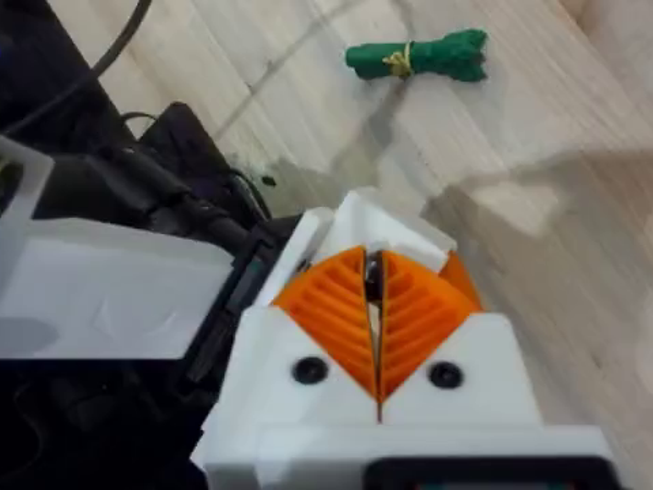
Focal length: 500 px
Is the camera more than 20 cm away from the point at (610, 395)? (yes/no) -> Yes.
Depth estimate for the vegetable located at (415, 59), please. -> It's about 35.2 cm away.
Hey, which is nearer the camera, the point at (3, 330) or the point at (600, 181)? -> Pretty sure it's the point at (3, 330).
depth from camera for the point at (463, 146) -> Looks like 36.8 cm.
